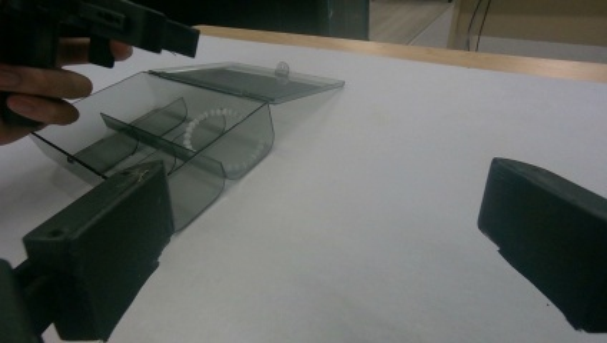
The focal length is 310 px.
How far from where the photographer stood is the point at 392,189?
222 millimetres

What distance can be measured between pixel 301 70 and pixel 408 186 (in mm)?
237

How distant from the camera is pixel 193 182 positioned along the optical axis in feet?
0.69

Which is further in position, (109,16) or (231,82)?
(231,82)

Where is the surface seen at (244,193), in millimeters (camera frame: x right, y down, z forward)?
(-45, 17, 237)

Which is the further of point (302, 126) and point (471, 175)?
point (302, 126)

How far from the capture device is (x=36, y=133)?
25.8 centimetres

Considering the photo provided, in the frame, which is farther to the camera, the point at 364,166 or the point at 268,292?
the point at 364,166

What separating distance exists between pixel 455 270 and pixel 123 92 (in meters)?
0.34

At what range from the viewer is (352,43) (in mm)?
507

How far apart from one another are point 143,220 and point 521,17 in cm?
153.4

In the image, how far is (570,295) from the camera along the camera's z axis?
6.2 cm

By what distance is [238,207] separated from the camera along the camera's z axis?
22.6cm

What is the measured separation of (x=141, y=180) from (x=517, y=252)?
3.49 inches

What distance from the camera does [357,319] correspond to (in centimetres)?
15.6

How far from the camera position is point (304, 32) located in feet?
4.94

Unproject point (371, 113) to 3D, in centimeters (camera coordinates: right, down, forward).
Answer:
(6.6, -5.6, 30.1)
